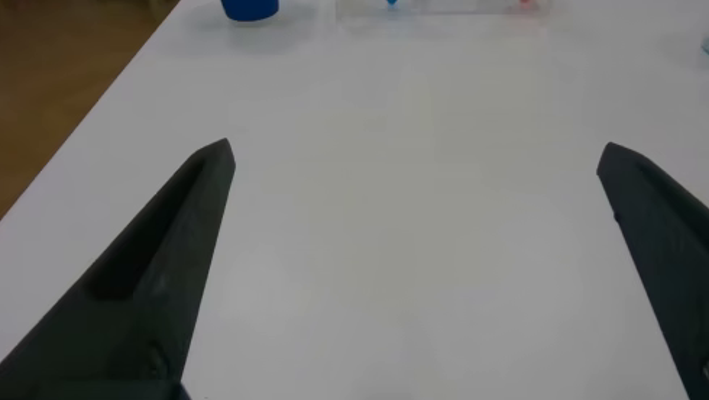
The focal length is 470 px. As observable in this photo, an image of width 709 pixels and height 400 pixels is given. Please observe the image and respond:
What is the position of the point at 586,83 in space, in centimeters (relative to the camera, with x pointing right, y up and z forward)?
(20.6, 10.3, 39.7)

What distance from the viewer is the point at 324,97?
39.8 centimetres

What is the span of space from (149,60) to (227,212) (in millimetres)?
239

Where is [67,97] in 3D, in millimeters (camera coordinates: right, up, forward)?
(-1078, 386, 1786)

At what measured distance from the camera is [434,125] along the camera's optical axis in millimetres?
364

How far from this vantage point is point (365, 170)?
1.085 ft

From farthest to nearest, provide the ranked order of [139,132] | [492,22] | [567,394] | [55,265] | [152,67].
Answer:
1. [492,22]
2. [152,67]
3. [139,132]
4. [55,265]
5. [567,394]

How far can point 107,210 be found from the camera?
31.6cm

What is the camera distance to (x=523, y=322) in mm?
243

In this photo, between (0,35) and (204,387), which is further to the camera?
(0,35)

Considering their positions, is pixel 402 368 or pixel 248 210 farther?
pixel 248 210

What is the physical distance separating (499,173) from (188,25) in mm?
380

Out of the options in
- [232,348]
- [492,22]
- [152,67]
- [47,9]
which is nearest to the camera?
[232,348]

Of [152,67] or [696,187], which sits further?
[152,67]

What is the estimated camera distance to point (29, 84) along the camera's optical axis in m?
1.87

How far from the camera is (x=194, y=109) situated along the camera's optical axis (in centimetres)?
39.4

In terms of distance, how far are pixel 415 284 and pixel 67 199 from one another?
0.24 m

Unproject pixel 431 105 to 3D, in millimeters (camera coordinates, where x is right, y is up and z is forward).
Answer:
(65, 79, 384)

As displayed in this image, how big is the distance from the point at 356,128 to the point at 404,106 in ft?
0.16

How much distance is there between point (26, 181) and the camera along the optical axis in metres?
1.46

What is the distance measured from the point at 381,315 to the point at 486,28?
35.4 cm

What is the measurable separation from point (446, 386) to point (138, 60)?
415mm

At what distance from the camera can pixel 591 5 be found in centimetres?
50.7
